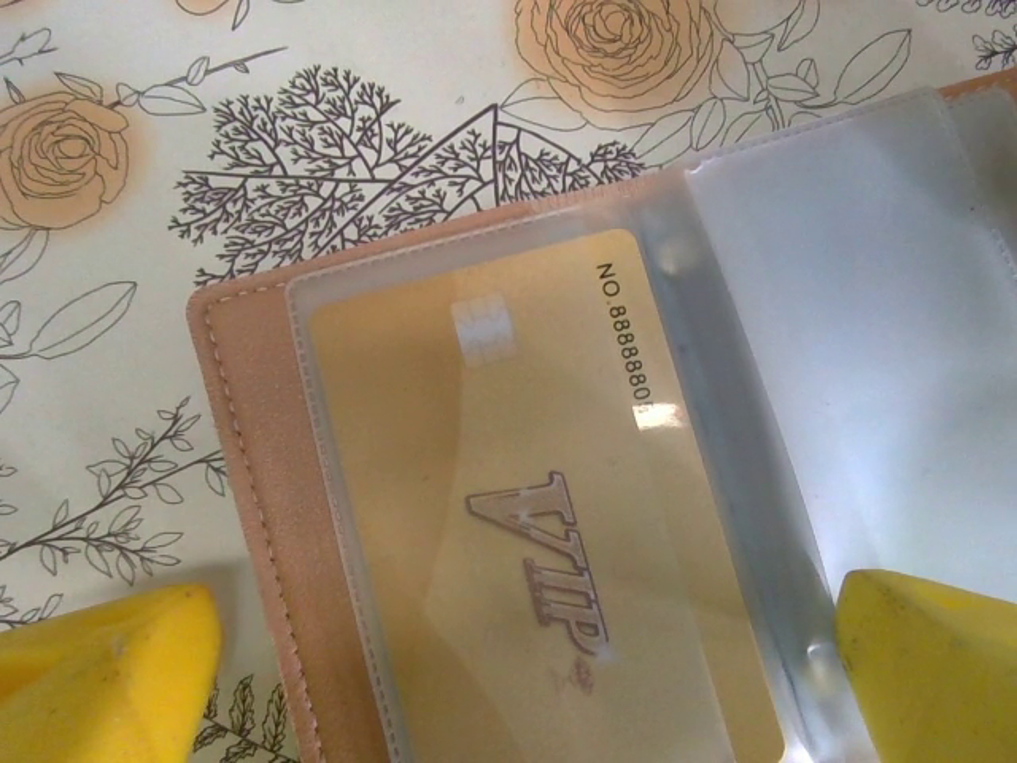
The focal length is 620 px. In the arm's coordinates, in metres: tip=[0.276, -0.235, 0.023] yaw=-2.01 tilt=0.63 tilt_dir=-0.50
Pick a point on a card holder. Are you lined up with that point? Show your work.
Card holder: at (506, 611)
Spot straight below the gripper: (525, 609)
Gap right in the image: about -0.004 m
Gap up in the image: about 0.001 m
Image right, in the arm's axes = (cos(yaw), sin(yaw)) = (cos(-2.01), sin(-2.01)) = (-0.425, -0.905)
Image up, in the arm's axes = (-sin(yaw), cos(yaw)) = (0.905, -0.425)
Move = gap right * image right + gap up * image up = -0.004 * (-0.425, -0.905) + 0.001 * (0.905, -0.425) = (0.003, 0.003) m
New position = tip + move = (0.276, -0.235) + (0.003, 0.003) = (0.279, -0.232) m
Distance to move = sqrt(0.003^2 + 0.003^2) = 0.004 m
Lined up (within 0.02 m)? 0.004 < 0.02, so yes
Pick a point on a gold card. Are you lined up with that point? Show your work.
Gold card: at (552, 592)
Spot straight below the gripper: (525, 609)
Gap right in the image: about 0.003 m
Gap up in the image: about 0.003 m
Image right, in the arm's axes = (cos(yaw), sin(yaw)) = (cos(-2.01), sin(-2.01)) = (-0.425, -0.905)
Image up, in the arm's axes = (-sin(yaw), cos(yaw)) = (0.905, -0.425)
Move = gap right * image right + gap up * image up = 0.003 * (-0.425, -0.905) + 0.003 * (0.905, -0.425) = (0.001, -0.004) m
New position = tip + move = (0.276, -0.235) + (0.001, -0.004) = (0.277, -0.239) m
Distance to move = sqrt(0.001^2 + (-0.004)^2) = 0.004 m
Lined up (within 0.02 m)? 0.004 < 0.02, so yes
